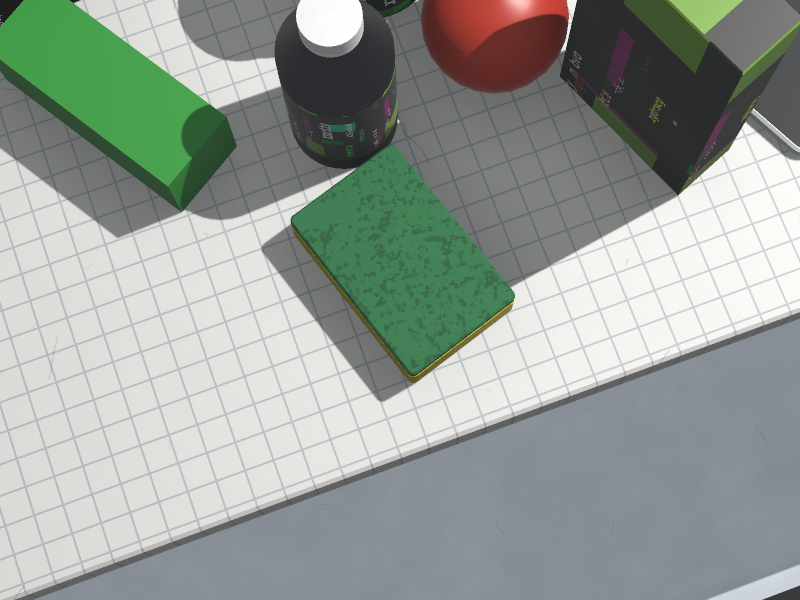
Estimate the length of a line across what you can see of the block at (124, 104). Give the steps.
Actual size ≈ 13.1 cm
Endpoints: (9, 16), (214, 172)
Size in the image = √((214 - 9)² + (172 - 16)²) = 258 px
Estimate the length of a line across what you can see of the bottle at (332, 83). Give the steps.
Actual size ≈ 5.6 cm
Endpoints: (281, 86), (395, 81)
Size in the image = √((395 - 281)² + (86 - 81)²) = 114 px
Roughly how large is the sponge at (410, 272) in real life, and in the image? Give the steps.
Actual size ≈ 10.5 cm
Endpoints: (339, 181), (466, 343)
Size in the image = √((466 - 339)² + (343 - 181)²) = 206 px
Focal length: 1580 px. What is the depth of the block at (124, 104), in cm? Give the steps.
Distance = focal length · actual size / size in the image = 1580 · 13.1 / 258 = 80.2 cm
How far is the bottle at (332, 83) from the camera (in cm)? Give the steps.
Distance = focal length · actual size / size in the image = 1580 · 5.6 / 114 = 77.6 cm
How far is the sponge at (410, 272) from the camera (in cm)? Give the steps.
Distance = focal length · actual size / size in the image = 1580 · 10.5 / 206 = 80.5 cm
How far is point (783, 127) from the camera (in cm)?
82.6
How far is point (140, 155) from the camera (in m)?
0.788
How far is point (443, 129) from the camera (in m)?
0.837
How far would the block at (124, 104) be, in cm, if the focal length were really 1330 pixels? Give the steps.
Distance = focal length · actual size / size in the image = 1330 · 13.1 / 258 = 67.5 cm
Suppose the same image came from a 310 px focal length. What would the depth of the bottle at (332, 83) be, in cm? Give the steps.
Distance = focal length · actual size / size in the image = 310 · 5.6 / 114 = 15.2 cm
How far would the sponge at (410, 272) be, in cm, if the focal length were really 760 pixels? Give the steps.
Distance = focal length · actual size / size in the image = 760 · 10.5 / 206 = 38.7 cm
